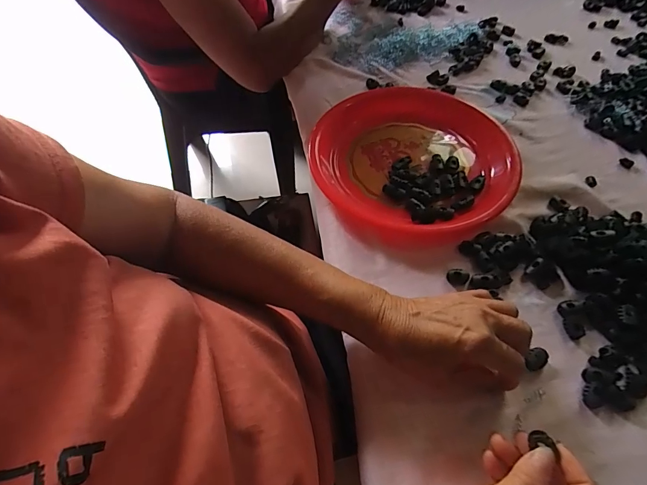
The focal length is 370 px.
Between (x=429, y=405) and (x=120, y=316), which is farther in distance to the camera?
(x=429, y=405)

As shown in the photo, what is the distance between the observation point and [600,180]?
0.49 m

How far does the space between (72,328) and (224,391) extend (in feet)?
0.39

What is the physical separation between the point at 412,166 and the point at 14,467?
466 millimetres

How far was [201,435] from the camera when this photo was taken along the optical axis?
0.698 ft

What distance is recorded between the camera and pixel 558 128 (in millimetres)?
546

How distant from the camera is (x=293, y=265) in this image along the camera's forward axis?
0.33 meters

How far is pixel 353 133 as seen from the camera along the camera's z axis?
1.768ft

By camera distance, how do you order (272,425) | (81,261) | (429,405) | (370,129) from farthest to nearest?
1. (370,129)
2. (429,405)
3. (272,425)
4. (81,261)

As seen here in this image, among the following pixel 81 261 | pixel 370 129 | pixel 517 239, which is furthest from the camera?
pixel 370 129

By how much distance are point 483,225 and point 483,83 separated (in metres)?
0.29

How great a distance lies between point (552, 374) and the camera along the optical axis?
36.0cm

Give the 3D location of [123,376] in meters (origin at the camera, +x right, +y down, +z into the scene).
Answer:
(-0.102, 0.068, 0.185)

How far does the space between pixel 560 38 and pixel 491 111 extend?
0.24 m

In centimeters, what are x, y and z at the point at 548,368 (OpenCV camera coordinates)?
(21.0, 11.9, 36.3)

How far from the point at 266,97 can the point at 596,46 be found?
0.59 metres

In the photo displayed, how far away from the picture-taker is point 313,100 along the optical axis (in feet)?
1.91

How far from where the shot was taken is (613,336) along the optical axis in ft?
1.24

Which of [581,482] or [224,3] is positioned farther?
[224,3]

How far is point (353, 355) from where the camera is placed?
14.79 inches

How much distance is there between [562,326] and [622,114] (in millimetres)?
346

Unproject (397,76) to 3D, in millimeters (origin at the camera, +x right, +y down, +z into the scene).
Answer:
(117, -264, 609)

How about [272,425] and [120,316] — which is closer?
[120,316]
